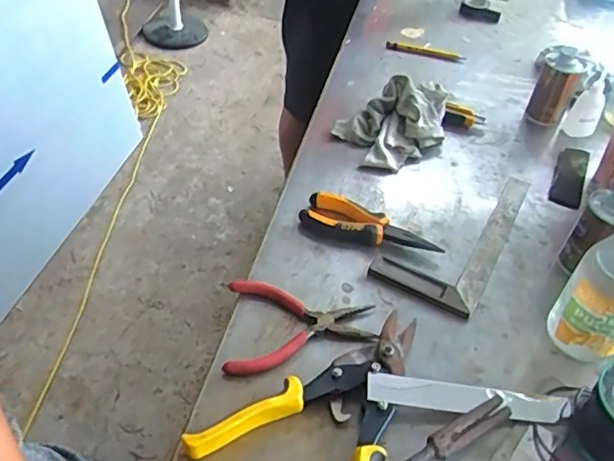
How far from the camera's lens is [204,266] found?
1576mm

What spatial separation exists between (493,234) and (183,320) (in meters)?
0.975

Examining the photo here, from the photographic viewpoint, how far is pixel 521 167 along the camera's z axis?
0.753 meters

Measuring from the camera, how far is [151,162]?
189.0 centimetres

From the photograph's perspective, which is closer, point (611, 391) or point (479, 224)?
point (611, 391)

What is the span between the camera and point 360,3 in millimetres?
1079

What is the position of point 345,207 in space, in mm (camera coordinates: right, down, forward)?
(44, -26, 647)

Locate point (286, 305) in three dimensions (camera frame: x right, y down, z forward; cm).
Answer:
(-2.0, 7.4, 56.0)

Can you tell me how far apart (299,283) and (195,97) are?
165.1 centimetres

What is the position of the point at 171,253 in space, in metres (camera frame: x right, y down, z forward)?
(-0.384, 0.064, 1.612)

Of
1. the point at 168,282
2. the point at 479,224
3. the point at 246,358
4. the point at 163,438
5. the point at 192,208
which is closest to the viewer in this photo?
the point at 246,358

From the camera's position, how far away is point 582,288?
49.9 centimetres

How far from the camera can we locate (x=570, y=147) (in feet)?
2.708

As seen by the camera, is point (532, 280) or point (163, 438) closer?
point (532, 280)

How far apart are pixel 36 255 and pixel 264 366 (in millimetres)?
1491

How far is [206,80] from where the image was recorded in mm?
2172

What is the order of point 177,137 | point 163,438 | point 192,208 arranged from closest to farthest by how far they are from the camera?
point 163,438 < point 192,208 < point 177,137

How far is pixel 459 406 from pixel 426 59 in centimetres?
62.7

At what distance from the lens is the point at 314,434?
1.565 ft

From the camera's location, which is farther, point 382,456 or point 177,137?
point 177,137

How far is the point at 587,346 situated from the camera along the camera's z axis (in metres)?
0.522

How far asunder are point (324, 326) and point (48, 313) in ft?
3.761

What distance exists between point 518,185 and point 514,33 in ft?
1.661
